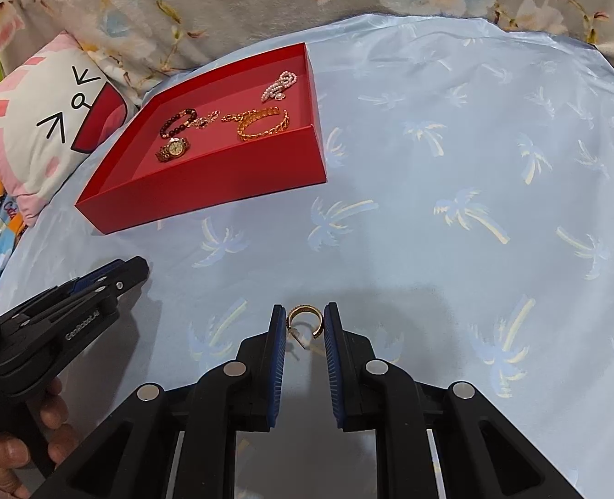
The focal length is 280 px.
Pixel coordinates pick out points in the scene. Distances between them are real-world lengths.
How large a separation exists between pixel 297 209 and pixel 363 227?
50mm

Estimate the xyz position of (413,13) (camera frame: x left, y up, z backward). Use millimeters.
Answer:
(-182, 401, -333)

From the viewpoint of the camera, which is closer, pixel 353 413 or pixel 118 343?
pixel 353 413

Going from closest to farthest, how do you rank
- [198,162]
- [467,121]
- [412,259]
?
[412,259]
[198,162]
[467,121]

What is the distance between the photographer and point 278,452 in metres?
0.11

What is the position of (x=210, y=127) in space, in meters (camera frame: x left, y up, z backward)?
(0.119, 0.150, -0.313)

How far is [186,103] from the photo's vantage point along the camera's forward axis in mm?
361

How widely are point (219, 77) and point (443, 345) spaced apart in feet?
1.33

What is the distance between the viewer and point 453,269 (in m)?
0.14

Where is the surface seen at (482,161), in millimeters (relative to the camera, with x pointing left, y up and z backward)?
(-137, 68, -183)

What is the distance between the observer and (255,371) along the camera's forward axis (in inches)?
3.12

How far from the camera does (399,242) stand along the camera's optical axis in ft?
0.54

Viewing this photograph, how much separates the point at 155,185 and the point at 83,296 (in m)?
0.11

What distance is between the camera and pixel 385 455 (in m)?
0.05

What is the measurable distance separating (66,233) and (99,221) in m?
0.12

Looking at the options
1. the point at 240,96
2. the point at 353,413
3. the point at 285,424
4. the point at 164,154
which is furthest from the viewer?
the point at 240,96

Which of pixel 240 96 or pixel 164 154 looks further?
pixel 240 96

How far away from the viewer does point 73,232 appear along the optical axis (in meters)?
0.27

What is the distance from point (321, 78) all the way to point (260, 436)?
1.252 feet

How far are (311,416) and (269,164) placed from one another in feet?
0.52

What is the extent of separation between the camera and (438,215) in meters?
0.17

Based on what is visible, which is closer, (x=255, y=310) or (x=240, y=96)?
(x=255, y=310)

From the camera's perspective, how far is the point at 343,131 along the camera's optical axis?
9.55 inches
